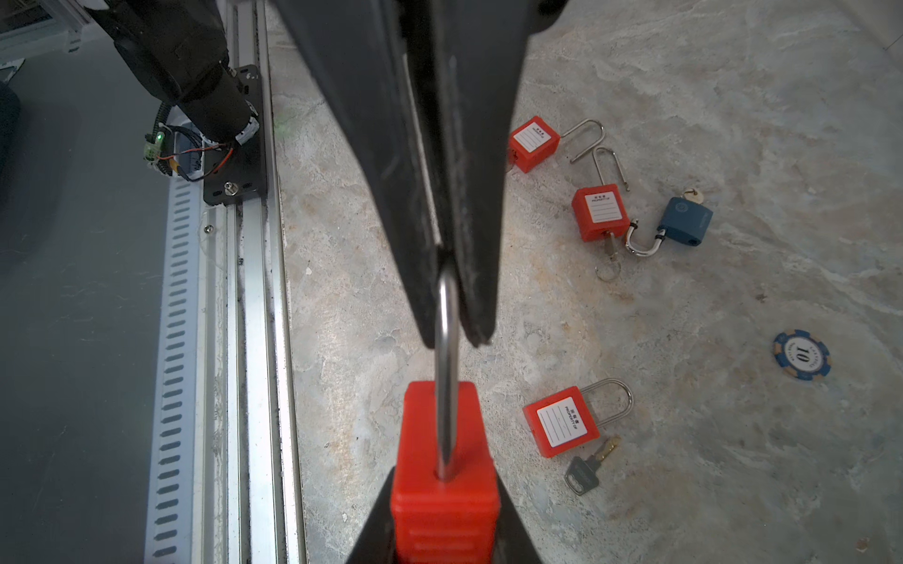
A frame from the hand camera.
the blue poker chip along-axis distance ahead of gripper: 6.1 in
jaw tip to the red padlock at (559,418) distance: 7.4 in
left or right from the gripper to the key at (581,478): right
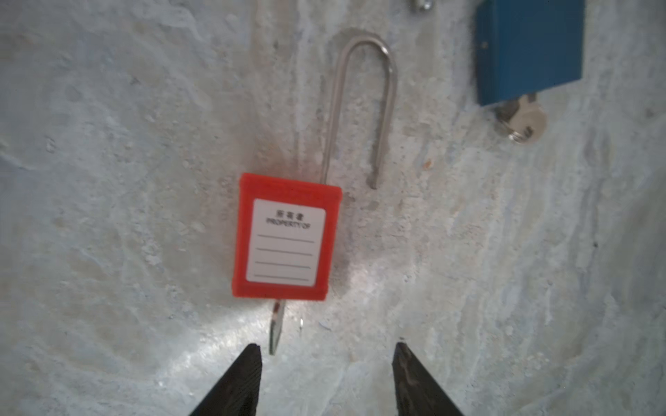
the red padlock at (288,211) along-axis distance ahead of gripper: 0.8 in
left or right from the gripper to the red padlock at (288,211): left
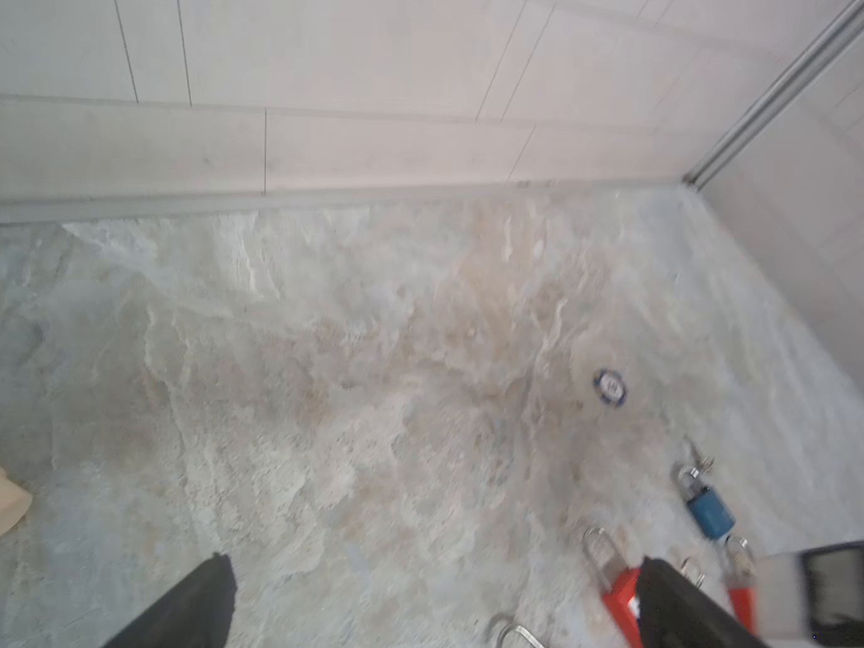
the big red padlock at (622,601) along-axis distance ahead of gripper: 5.5 in
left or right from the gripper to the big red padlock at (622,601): right
